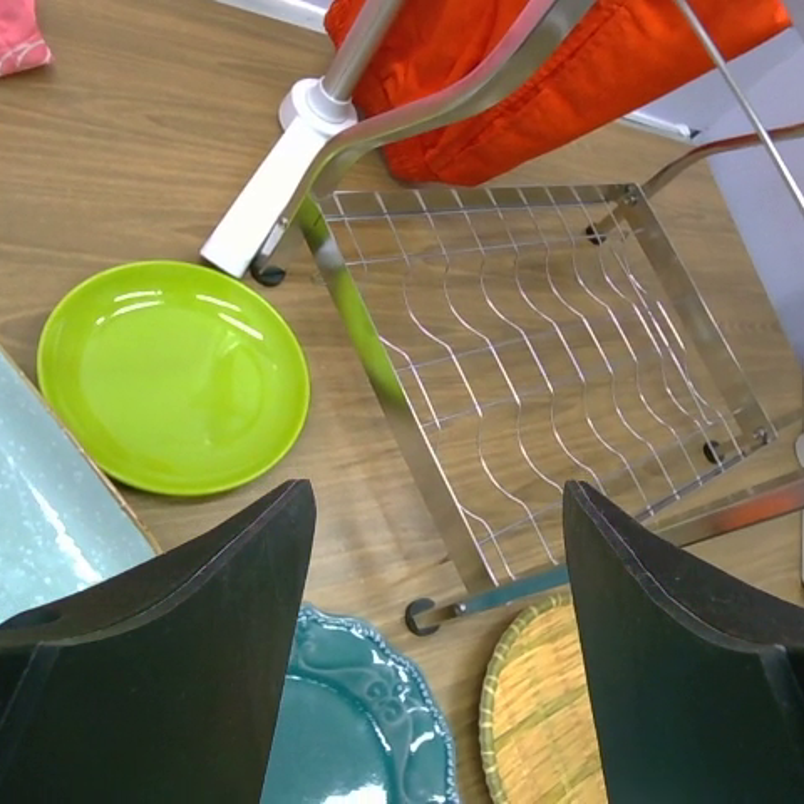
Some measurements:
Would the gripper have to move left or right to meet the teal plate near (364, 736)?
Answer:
Should be left.
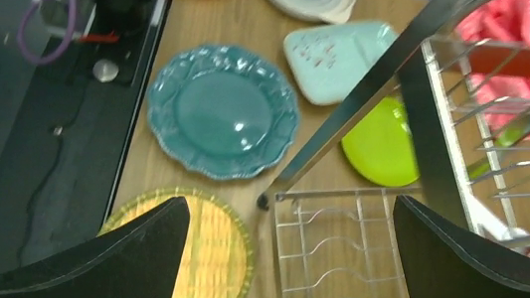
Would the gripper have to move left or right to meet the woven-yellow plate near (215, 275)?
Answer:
Should be left.
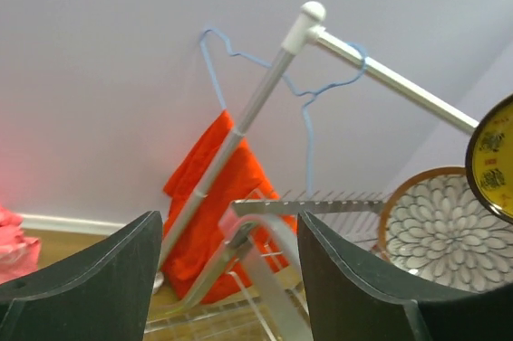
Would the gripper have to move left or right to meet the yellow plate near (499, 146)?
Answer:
Should be right.
